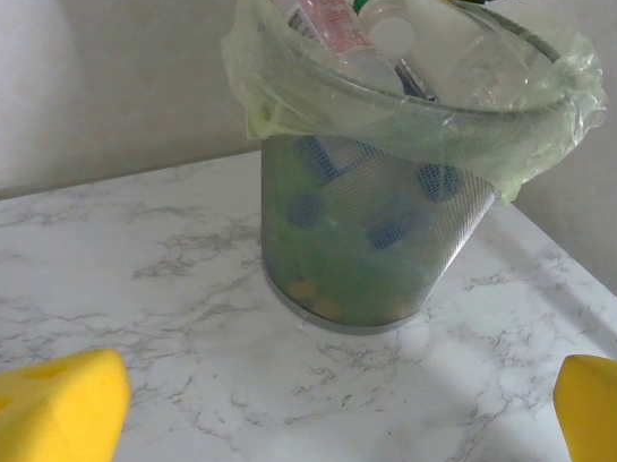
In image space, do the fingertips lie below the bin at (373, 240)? Yes.
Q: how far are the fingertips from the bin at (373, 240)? Estimated at 28.3 cm.
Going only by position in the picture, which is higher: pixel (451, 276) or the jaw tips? In the picture, pixel (451, 276) appears higher than the jaw tips.
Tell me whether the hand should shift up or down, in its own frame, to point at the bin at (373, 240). Go down.
